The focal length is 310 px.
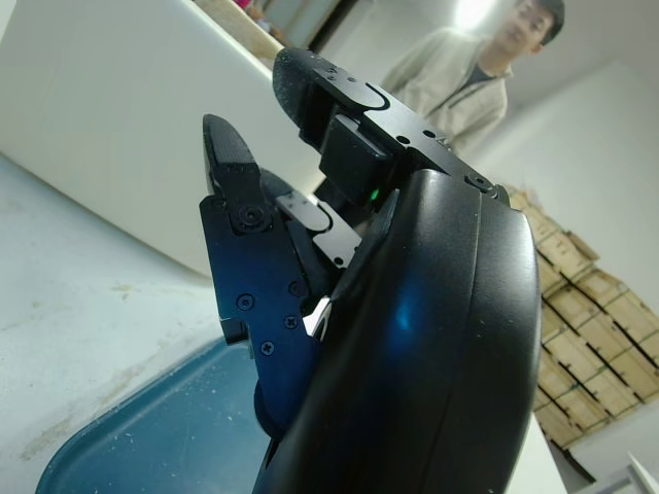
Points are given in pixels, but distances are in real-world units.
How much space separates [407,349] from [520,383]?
0.021 m

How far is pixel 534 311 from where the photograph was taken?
61 millimetres

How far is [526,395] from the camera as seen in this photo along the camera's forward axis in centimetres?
5.3

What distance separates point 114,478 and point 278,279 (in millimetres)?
128

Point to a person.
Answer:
(464, 63)

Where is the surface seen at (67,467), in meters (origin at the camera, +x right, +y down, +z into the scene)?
(-0.098, 0.088, 0.116)

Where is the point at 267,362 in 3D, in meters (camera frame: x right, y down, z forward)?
(-0.011, 0.026, 0.067)

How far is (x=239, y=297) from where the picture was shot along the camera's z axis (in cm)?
7.2

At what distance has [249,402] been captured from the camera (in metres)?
0.211

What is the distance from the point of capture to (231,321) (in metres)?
0.072

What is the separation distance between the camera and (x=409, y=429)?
1.89 inches

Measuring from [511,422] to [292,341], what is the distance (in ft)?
0.140

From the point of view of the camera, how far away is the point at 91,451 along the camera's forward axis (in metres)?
0.127

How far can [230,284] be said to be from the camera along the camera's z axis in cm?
7.3
